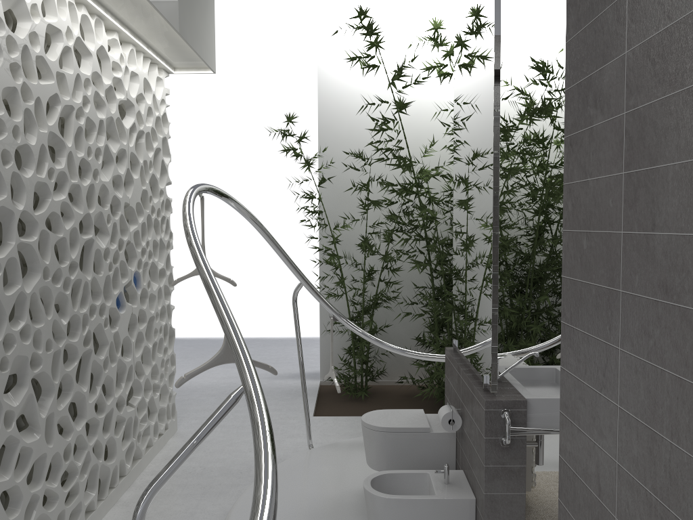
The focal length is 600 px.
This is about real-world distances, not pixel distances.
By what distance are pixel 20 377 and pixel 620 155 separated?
9.14 feet

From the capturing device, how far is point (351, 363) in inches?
274

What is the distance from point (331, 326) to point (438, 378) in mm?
1610

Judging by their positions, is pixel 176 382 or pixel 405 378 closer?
pixel 176 382

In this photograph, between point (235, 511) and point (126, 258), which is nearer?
point (235, 511)

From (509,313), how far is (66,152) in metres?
4.33

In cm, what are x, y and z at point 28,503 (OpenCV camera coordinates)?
(-153, 117, 288)

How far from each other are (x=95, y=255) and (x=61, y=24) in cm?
134

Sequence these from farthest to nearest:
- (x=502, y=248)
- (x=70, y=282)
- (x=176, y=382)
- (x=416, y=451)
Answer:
1. (x=502, y=248)
2. (x=416, y=451)
3. (x=70, y=282)
4. (x=176, y=382)

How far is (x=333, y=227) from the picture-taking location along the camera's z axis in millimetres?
6867

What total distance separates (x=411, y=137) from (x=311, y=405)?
3143 millimetres

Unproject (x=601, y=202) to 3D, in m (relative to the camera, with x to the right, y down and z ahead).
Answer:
(0.63, -0.14, 1.47)

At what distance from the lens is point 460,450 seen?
344 cm

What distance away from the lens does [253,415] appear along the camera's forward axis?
1.79 m

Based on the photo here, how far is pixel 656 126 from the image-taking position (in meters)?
1.21

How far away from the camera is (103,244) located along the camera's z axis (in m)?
3.79

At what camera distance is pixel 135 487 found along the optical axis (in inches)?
165

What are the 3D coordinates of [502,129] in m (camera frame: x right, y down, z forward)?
(1.44, -1.20, 5.55)

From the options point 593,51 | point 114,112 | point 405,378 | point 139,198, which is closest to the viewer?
point 593,51

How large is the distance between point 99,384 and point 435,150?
4469 millimetres

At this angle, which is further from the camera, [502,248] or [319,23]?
[319,23]

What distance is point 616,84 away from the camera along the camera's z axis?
1.39 m

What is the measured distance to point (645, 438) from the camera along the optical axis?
1.25 meters
